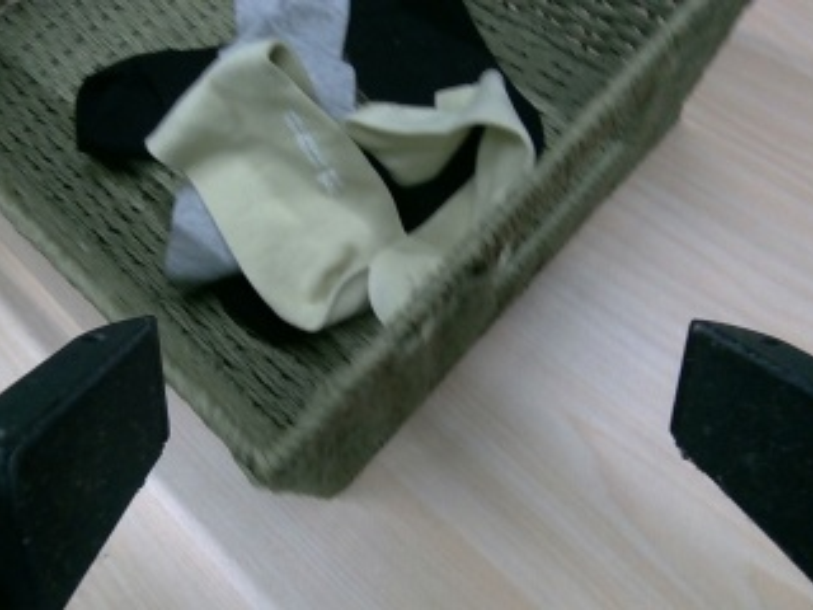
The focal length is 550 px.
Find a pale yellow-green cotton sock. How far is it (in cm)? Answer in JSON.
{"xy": [298, 199], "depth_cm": 25.7}
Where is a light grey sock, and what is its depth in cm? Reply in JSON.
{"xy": [201, 263], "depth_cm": 25.4}
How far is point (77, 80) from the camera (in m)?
0.336
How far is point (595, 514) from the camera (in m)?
0.226
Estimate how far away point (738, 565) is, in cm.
21.4
